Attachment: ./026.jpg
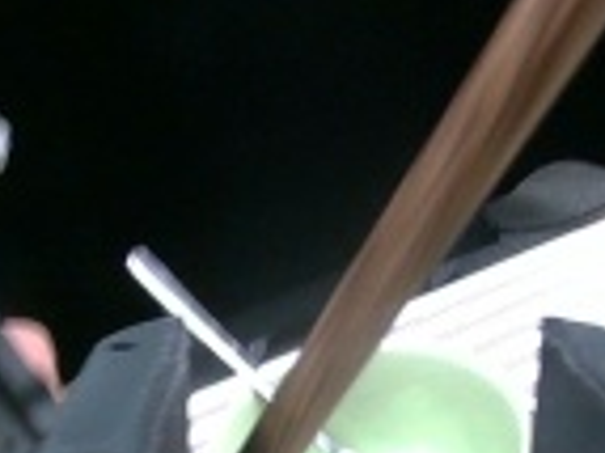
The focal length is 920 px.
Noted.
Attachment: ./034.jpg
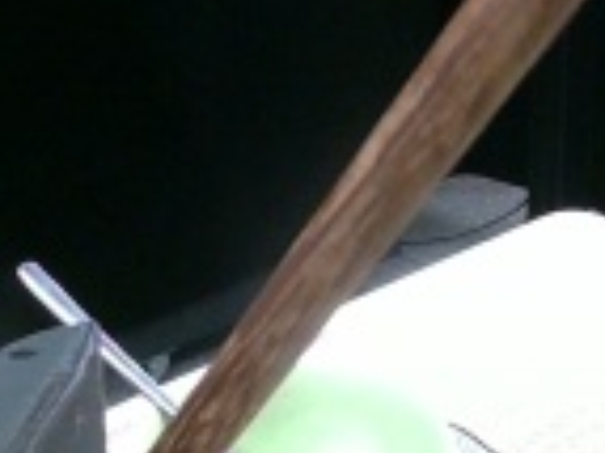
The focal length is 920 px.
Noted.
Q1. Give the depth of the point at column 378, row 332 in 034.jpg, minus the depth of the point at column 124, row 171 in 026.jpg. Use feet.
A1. -2.8 feet

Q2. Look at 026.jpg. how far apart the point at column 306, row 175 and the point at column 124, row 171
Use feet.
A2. 1.1 feet

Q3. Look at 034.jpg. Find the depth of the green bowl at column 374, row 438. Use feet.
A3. 1.1 feet

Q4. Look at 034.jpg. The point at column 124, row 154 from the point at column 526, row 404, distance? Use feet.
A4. 3.5 feet

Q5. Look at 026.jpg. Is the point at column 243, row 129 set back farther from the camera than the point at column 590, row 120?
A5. no

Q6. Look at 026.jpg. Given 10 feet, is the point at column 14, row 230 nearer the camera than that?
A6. yes

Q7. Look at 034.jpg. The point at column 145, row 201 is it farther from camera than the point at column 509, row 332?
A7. yes

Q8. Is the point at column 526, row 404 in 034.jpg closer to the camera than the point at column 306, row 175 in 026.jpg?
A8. yes

